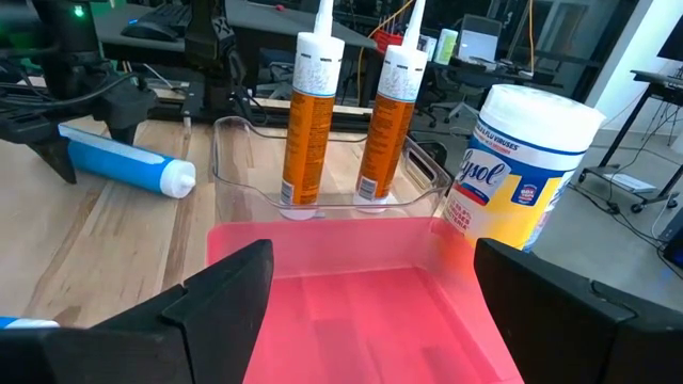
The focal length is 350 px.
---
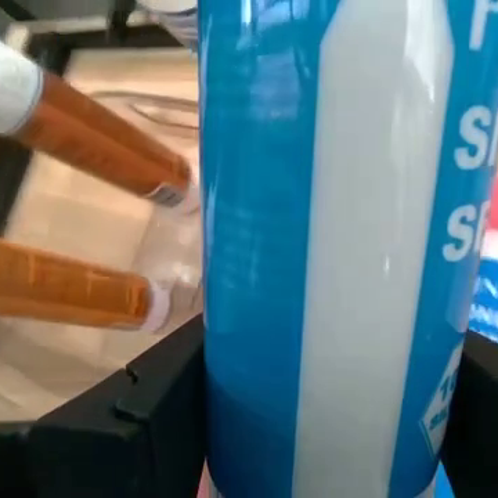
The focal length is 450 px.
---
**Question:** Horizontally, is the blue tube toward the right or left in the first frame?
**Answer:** left

